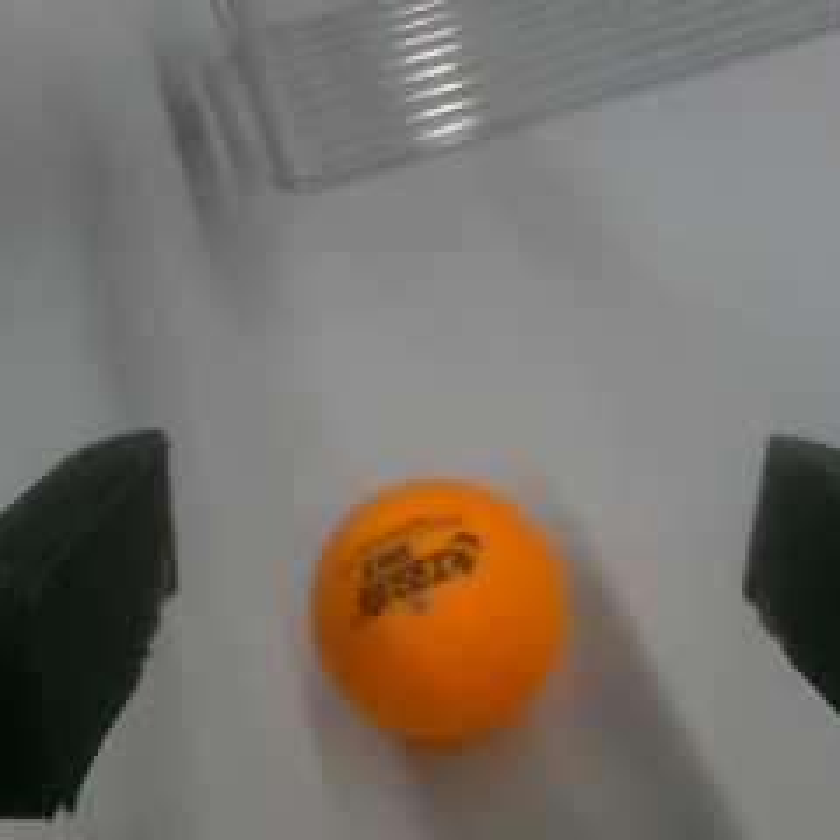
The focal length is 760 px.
the orange ball camera depth	102mm
the orange ball grip opening	36mm
